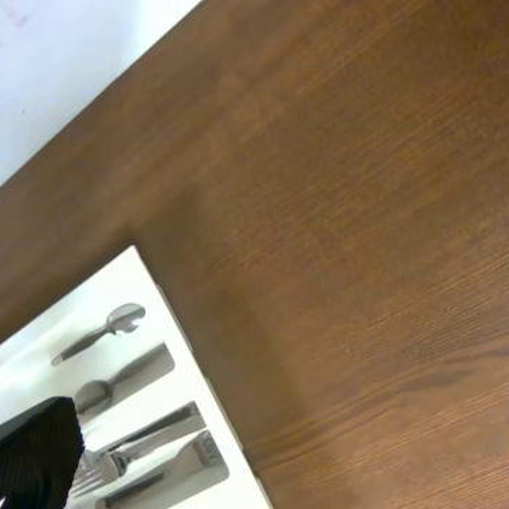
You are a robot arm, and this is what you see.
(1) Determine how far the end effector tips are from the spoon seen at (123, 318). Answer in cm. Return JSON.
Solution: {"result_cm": 40.9}
